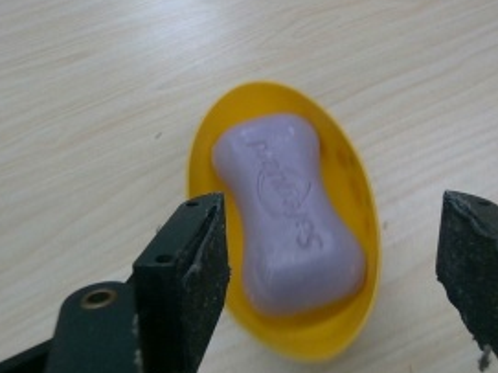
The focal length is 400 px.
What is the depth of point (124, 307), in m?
0.066
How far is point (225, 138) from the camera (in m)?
0.182
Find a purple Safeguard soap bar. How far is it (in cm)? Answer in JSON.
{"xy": [302, 259], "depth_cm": 15.6}
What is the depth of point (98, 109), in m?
0.260
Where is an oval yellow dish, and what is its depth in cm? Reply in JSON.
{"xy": [311, 335], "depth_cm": 15.6}
